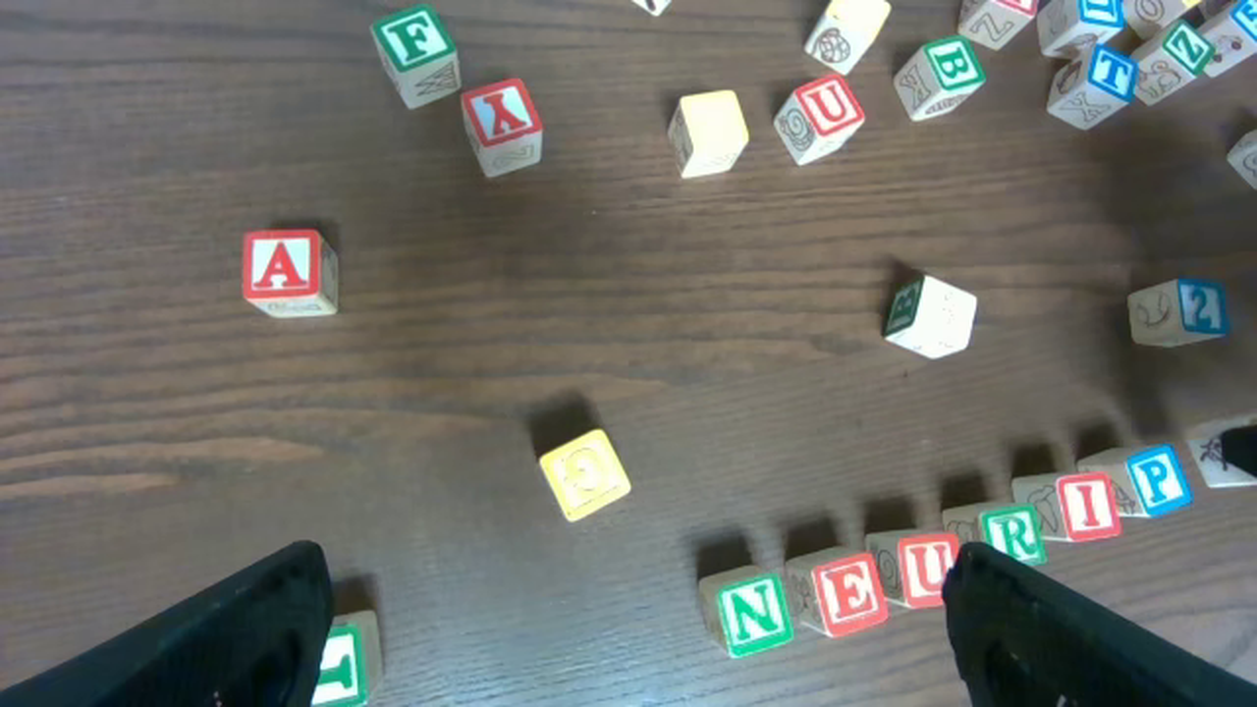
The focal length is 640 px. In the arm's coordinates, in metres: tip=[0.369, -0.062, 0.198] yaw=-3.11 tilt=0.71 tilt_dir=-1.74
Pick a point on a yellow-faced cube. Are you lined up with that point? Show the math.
Yellow-faced cube: at (586, 478)
Going straight down, the gripper lands at: (549, 532)
Gap right in the picture: about 0.013 m
Gap up in the picture: about 0.024 m
Picture right, in the arm's axes = (cos(yaw), sin(yaw)) = (cos(-3.11), sin(-3.11)) = (-1.000, -0.032)
Picture up, in the arm's axes = (-sin(yaw), cos(yaw)) = (0.032, -1.000)
Move = gap right * picture right + gap up * picture up = 0.013 * (-1.000, -0.032) + 0.024 * (0.032, -1.000) = (-0.012, -0.024) m
Goal = tip + move = (0.369, -0.062) + (-0.012, -0.024) = (0.357, -0.086) m
Distance to move = sqrt((-0.012)^2 + (-0.024)^2) = 0.027 m
Lined up (within 0.02 m)? 0.027 >= 0.02, so no
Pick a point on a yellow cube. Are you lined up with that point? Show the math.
Yellow cube: at (710, 134)
Going straight down, the gripper lands at: (549, 532)
Gap right in the picture: about 0.067 m
Gap up in the picture: about 0.190 m
Picture right, in the arm's axes = (cos(yaw), sin(yaw)) = (cos(-3.11), sin(-3.11)) = (-1.000, -0.032)
Picture up, in the arm's axes = (-sin(yaw), cos(yaw)) = (0.032, -1.000)
Move = gap right * picture right + gap up * picture up = 0.067 * (-1.000, -0.032) + 0.190 * (0.032, -1.000) = (-0.061, -0.192) m
Goal = tip + move = (0.369, -0.062) + (-0.061, -0.192) = (0.308, -0.254) m
Distance to move = sqrt((-0.061)^2 + (-0.192)^2) = 0.201 m
Lined up (within 0.02 m)? 0.201 >= 0.02, so no
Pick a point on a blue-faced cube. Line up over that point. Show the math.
Blue-faced cube: at (1093, 85)
Going straight down, the gripper lands at: (549, 532)
Gap right in the picture: about 0.295 m
Gap up in the picture: about 0.250 m
Picture right, in the arm's axes = (cos(yaw), sin(yaw)) = (cos(-3.11), sin(-3.11)) = (-1.000, -0.032)
Picture up, in the arm's axes = (-sin(yaw), cos(yaw)) = (0.032, -1.000)
Move = gap right * picture right + gap up * picture up = 0.295 * (-1.000, -0.032) + 0.250 * (0.032, -1.000) = (-0.287, -0.259) m
Goal = tip + move = (0.369, -0.062) + (-0.287, -0.259) = (0.082, -0.321) m
Distance to move = sqrt((-0.287)^2 + (-0.259)^2) = 0.387 m
Lined up before the move (within 0.02 m)? 0.387 >= 0.02, so no
